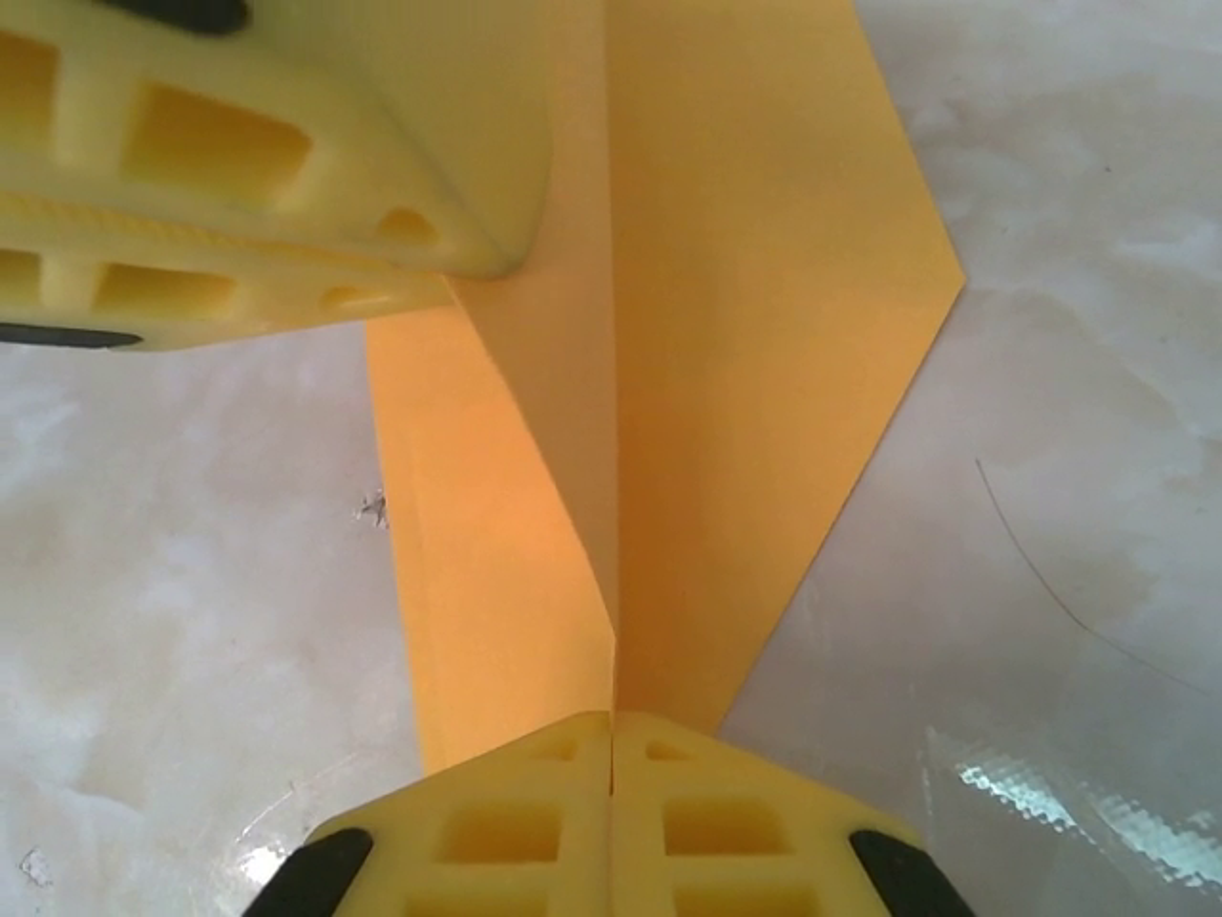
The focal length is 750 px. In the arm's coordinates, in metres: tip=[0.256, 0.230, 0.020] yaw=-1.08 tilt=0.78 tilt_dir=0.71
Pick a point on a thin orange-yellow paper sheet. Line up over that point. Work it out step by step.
Thin orange-yellow paper sheet: at (631, 440)
Where the gripper would land: (634, 745)
Gap right in the image ≈ 0.002 m
Gap up in the image ≈ 0.043 m
Image right, in the arm's axes = (cos(yaw), sin(yaw)) = (cos(-1.08), sin(-1.08)) = (0.471, -0.882)
Image up, in the arm's axes = (-sin(yaw), cos(yaw)) = (0.882, 0.471)
Move = gap right * image right + gap up * image up = 0.002 * (0.471, -0.882) + 0.043 * (0.882, 0.471) = (0.039, 0.018) m
New position = tip + move = (0.256, 0.230) + (0.039, 0.018) = (0.295, 0.248) m
Distance to move = sqrt(0.039^2 + 0.018^2) = 0.043 m
Lined up before moving (within 0.02 m)? 0.043 >= 0.02, so no
